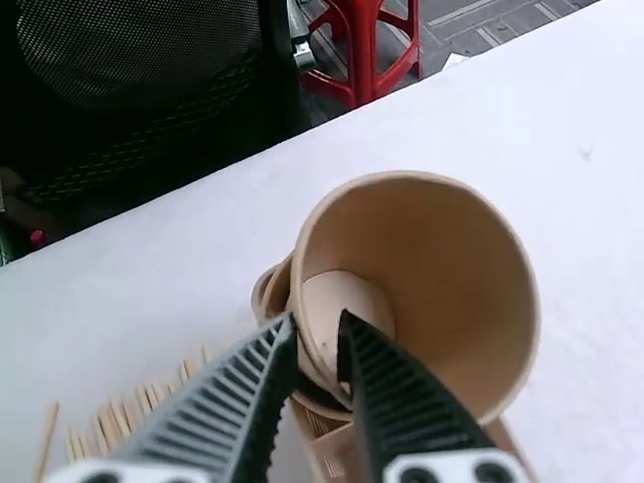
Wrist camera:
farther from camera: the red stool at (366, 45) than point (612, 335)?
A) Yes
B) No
A
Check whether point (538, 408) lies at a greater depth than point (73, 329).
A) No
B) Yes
A
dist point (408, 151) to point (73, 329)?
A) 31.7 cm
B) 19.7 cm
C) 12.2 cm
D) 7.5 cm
A
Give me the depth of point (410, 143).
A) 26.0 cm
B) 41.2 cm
B
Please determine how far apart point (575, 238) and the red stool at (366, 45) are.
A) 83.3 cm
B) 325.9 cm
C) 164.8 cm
A
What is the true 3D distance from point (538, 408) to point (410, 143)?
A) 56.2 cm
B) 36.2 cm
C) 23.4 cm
C
